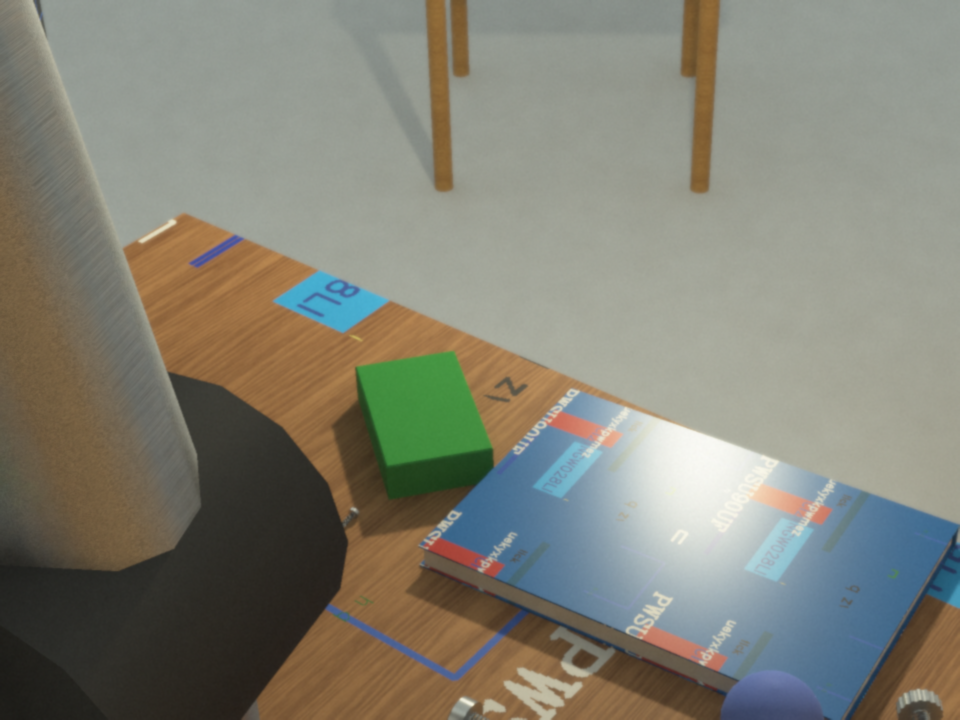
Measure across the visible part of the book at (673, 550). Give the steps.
True size ≈ 21.6 cm
Edge pixels: (480, 483), (903, 631)
Size in the image = √((903 - 480)² + (631 - 483)²) = 448 px
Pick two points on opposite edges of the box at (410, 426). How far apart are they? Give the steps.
True size ≈ 5.9 cm
Edge pixels: (370, 439), (476, 407)
Size in the image = √((476 - 370)² + (439 - 407)²) = 111 px
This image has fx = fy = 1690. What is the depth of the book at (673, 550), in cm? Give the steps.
Distance from the camera = focal length × true size / size in the image = 1690 × 21.6 / 448 = 81.5 cm
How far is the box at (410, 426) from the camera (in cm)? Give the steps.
Distance from the camera = focal length × true size / size in the image = 1690 × 5.9 / 111 = 89.8 cm
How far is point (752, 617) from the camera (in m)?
0.765
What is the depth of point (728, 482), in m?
0.842
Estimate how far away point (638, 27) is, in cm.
296.0
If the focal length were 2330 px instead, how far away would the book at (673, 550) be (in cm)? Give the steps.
Distance from the camera = focal length × true size / size in the image = 2330 × 21.6 / 448 = 112.3 cm
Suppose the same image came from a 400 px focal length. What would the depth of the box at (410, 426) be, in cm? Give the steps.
Distance from the camera = focal length × true size / size in the image = 400 × 5.9 / 111 = 21.3 cm
